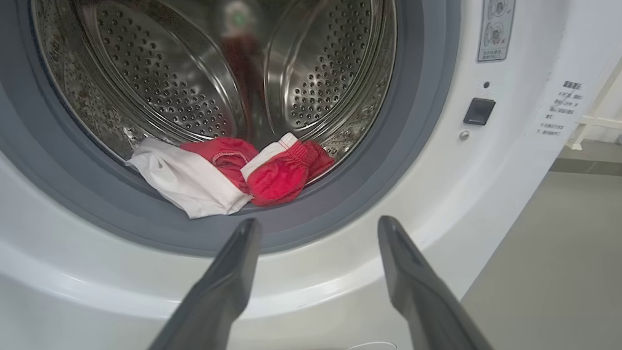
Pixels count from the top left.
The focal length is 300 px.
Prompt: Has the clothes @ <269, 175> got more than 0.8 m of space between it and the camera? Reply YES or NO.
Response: NO

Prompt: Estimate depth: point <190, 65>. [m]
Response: 0.563 m

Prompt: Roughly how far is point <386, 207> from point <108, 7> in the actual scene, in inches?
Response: 21.6 in

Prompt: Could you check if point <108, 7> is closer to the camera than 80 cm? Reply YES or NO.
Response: YES

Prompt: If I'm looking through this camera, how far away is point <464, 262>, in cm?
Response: 35.3 cm

